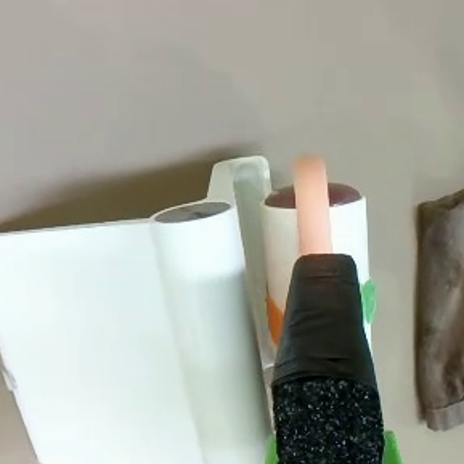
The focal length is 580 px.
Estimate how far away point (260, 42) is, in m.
0.264
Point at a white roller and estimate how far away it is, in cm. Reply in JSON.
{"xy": [199, 252], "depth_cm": 15.8}
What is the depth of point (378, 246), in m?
0.341
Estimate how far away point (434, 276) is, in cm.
36.6
